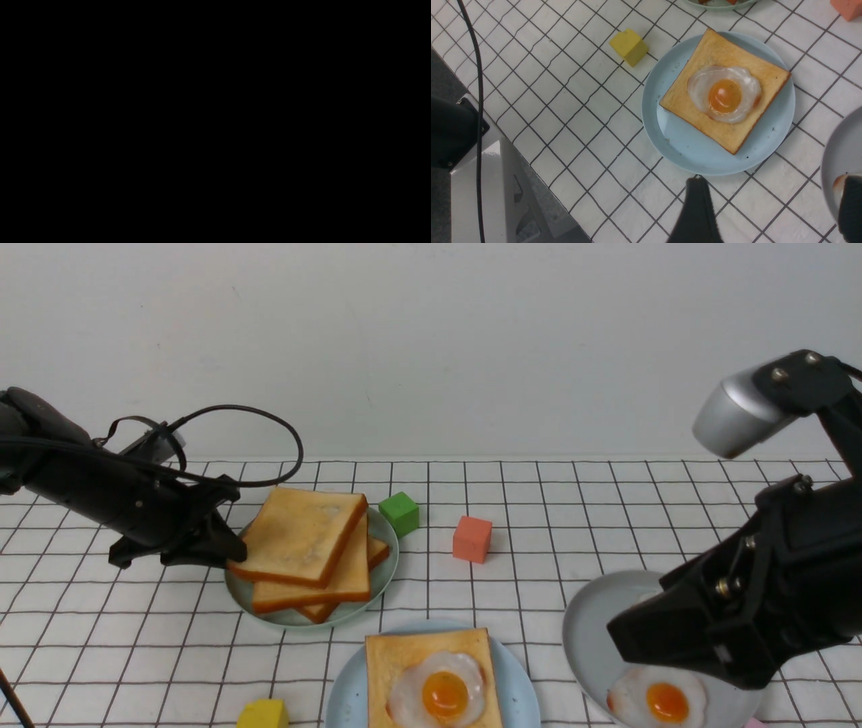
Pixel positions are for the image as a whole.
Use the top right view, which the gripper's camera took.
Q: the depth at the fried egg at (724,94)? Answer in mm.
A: 364mm
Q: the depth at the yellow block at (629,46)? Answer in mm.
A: 422mm
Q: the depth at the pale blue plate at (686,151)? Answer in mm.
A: 392mm
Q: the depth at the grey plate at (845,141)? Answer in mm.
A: 340mm
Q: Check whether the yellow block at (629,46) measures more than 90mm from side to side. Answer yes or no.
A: No
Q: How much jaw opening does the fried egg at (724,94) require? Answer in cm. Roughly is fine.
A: 9cm
